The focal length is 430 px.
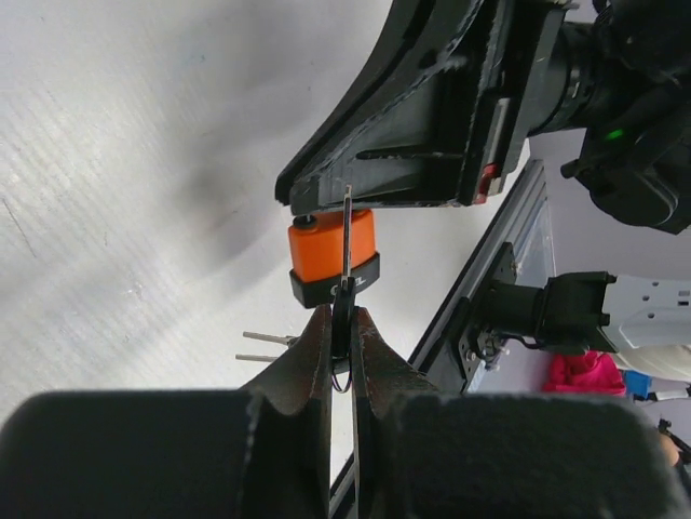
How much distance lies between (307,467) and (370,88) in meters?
0.16

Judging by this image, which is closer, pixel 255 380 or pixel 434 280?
pixel 255 380

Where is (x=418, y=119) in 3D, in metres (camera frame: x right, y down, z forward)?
(0.031, -0.064, 0.184)

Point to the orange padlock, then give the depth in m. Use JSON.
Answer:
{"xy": [324, 247], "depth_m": 0.191}

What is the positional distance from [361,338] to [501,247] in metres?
0.51

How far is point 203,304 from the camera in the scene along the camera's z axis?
22.5 centimetres

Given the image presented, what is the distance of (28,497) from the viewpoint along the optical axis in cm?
2.9

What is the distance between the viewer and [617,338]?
1.392ft

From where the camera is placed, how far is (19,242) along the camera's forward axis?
0.16 meters

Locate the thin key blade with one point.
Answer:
[347, 238]

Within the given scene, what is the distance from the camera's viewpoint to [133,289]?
19.6 cm

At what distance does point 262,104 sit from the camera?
24.4 centimetres

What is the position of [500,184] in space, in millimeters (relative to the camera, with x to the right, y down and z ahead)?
(72, -39, 201)

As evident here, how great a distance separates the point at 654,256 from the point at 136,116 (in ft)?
2.66

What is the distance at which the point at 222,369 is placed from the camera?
0.24m

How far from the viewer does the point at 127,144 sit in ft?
0.61

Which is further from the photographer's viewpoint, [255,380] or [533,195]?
[533,195]

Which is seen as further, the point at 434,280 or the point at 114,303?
the point at 434,280

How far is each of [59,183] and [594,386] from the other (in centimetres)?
94.0
